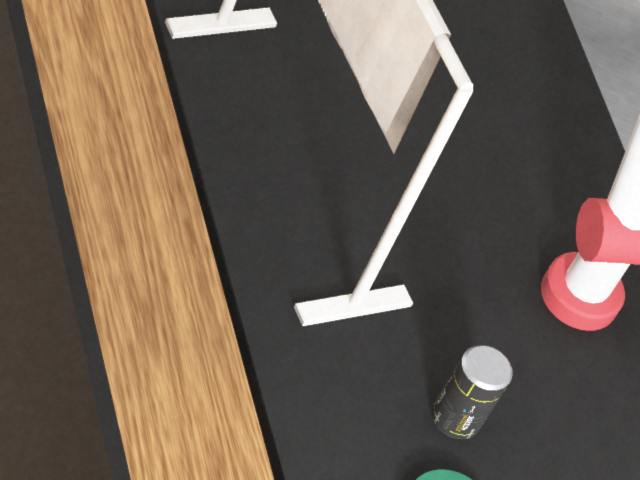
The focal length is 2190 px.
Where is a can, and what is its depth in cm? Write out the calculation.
Location: (472, 392)
Edges: (449, 378), (494, 405)
Apparent size = √((494 − 449)² + (405 − 378)²) = 52 px
True size ≈ 6.5 cm
Distance from the camera = focal length × true size / apparent size = 2190 × 6.5 / 52 = 273.8 cm
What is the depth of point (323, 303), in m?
2.814
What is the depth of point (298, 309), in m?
2.799
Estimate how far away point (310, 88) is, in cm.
305.4
